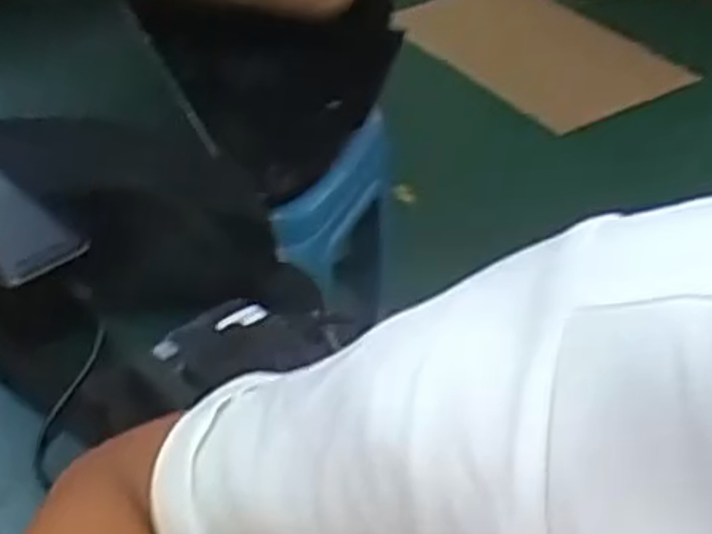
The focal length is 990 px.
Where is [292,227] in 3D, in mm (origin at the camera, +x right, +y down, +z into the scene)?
(-80, -47, 1181)

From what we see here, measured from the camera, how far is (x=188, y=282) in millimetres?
540

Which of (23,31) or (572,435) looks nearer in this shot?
(572,435)

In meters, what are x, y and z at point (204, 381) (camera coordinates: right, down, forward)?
(-0.072, 0.054, 0.458)

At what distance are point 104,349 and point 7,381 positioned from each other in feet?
0.185

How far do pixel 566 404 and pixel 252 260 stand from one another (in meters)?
0.338

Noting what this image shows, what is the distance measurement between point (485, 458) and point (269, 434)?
8.6 cm

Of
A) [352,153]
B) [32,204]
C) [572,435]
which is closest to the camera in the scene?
[572,435]

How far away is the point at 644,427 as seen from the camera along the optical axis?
0.225 m

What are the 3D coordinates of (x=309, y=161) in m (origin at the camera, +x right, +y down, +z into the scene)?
(-0.056, -0.117, 1.116)

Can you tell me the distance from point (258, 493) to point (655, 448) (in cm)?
12.9

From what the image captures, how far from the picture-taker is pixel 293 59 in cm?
100.5

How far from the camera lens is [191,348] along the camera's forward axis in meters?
0.475

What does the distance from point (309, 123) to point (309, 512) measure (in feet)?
2.659

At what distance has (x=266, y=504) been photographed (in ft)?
1.010

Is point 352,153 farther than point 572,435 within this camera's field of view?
Yes

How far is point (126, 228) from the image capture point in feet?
1.723

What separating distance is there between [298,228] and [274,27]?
0.296 m

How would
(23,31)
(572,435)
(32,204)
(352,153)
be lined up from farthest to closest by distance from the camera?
(352,153)
(23,31)
(32,204)
(572,435)

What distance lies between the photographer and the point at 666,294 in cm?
22.6

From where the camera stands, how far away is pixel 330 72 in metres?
1.044

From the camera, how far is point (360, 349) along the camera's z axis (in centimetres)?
30.3
